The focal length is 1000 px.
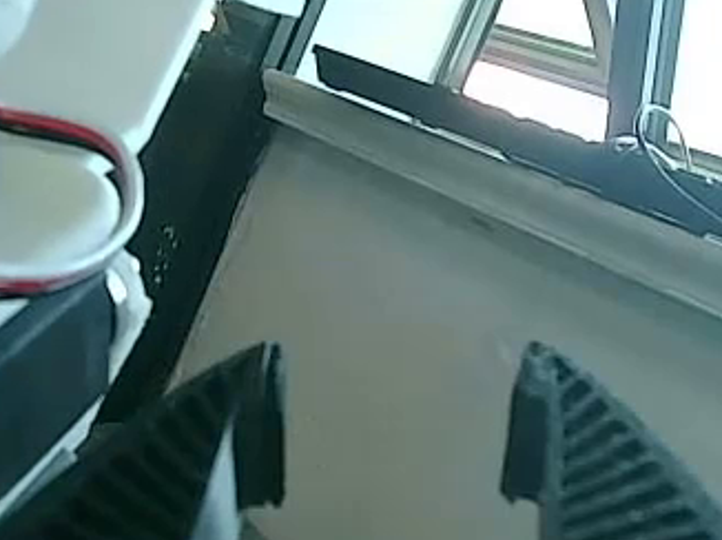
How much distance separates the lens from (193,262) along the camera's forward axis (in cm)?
70.1

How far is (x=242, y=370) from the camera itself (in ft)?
0.406

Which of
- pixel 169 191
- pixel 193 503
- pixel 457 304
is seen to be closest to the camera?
pixel 193 503

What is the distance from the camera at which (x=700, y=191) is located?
1.434 ft

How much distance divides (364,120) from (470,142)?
0.263 ft

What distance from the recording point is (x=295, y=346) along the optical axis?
0.655 m

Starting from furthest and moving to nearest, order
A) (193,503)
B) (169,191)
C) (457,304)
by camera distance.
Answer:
(169,191) > (457,304) > (193,503)

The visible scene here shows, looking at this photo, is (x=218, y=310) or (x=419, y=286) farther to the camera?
(x=218, y=310)

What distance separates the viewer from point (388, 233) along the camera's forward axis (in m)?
0.610

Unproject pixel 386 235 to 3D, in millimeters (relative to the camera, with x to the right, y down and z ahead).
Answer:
(16, -21, 612)

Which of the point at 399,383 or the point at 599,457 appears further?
the point at 399,383

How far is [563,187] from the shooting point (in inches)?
19.57

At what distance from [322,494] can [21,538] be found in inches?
21.31

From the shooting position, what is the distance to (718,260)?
0.438m

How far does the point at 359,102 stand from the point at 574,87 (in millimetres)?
580

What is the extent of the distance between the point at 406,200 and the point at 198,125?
0.517 feet

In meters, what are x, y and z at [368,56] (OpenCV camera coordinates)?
(0.006, -0.151, 0.697)

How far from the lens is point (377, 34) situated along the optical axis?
69.6 cm

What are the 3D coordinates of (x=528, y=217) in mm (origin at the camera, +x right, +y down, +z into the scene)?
(87, -27, 520)

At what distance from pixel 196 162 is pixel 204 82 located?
55 millimetres

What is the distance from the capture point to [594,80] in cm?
106.7

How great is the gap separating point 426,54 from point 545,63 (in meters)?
0.445
